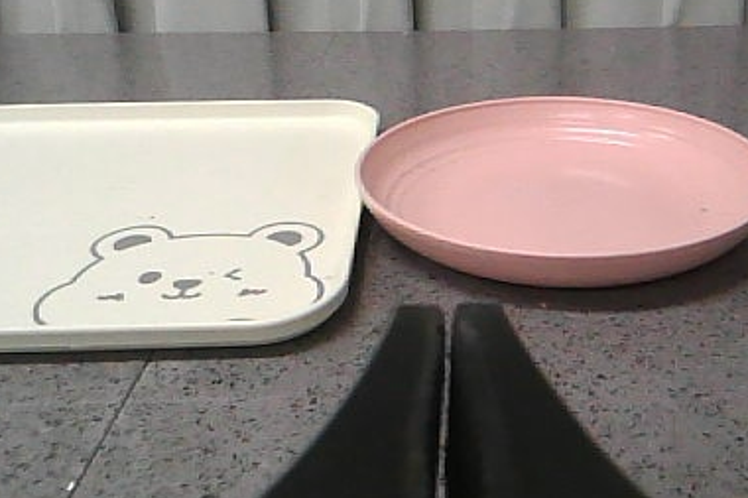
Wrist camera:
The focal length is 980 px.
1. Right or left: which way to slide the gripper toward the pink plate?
Right
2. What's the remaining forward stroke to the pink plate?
Roughly 0.342 m
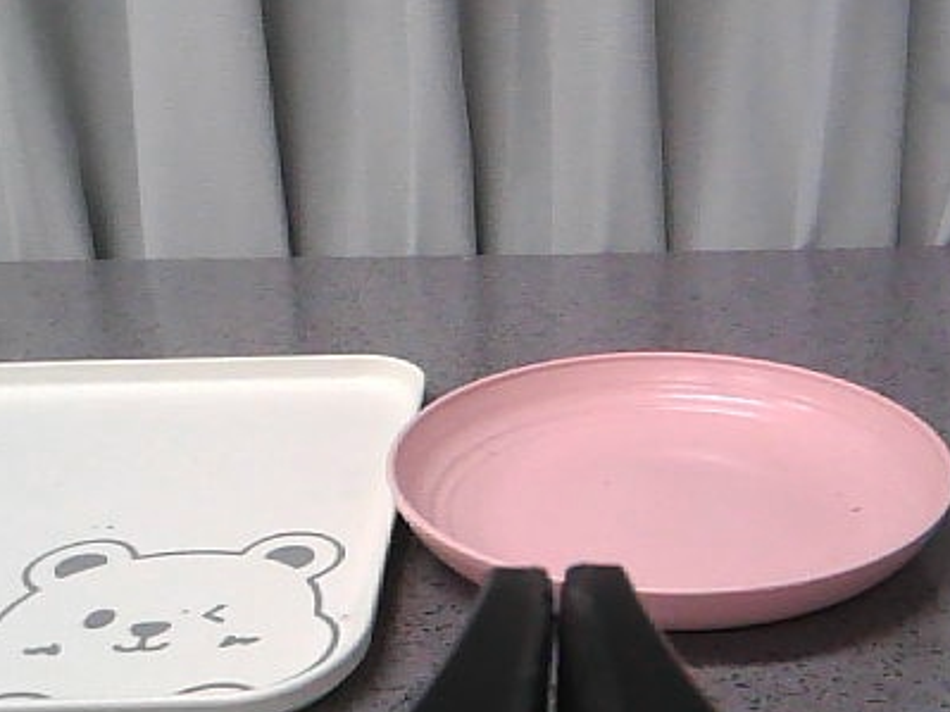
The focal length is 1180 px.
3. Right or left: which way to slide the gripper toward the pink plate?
Right
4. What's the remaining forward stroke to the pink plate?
Roughly 0.290 m
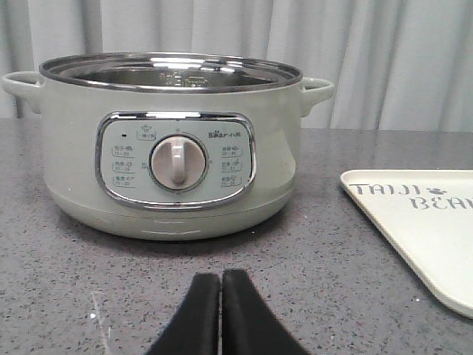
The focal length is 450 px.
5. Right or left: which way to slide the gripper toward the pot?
Left
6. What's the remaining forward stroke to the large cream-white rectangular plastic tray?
Roughly 0.289 m
